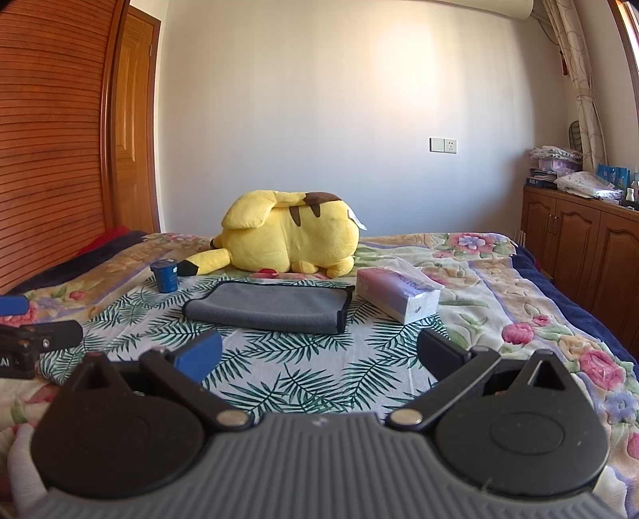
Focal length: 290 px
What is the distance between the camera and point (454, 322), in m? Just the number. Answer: 0.51
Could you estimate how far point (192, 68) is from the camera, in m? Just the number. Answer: 1.59
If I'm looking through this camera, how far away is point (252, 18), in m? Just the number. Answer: 1.44
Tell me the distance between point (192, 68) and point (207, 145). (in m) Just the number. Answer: 0.61
